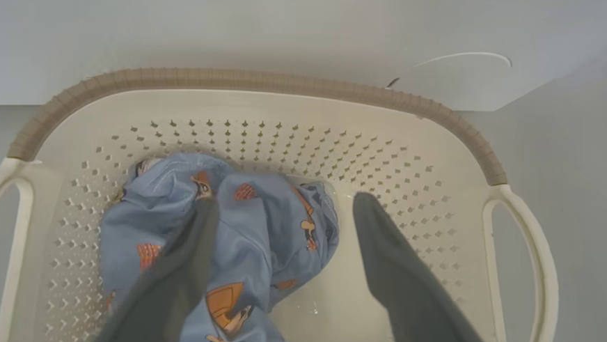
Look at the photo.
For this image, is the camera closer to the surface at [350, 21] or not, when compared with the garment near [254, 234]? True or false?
true
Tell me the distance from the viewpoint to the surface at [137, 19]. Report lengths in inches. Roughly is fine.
The camera is 7 inches from the surface at [137, 19].
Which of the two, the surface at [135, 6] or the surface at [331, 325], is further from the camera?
The surface at [331, 325] is the more distant one.
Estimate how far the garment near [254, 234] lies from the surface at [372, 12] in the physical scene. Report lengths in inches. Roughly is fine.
About 7 inches.
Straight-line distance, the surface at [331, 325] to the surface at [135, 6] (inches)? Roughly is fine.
Close to 11 inches.
